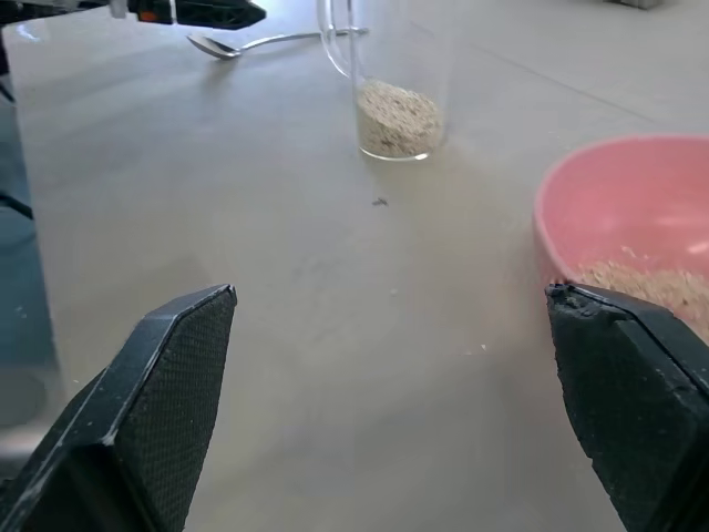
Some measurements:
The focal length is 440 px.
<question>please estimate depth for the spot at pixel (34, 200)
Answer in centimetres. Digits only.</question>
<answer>30.1</answer>
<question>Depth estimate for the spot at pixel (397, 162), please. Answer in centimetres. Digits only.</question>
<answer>29.8</answer>
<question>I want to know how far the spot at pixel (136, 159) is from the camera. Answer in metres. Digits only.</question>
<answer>0.327</answer>
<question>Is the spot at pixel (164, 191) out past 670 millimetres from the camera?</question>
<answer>No.</answer>
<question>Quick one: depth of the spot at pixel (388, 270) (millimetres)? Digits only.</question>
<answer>227</answer>
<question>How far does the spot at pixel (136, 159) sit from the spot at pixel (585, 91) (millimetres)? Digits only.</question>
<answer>356</answer>
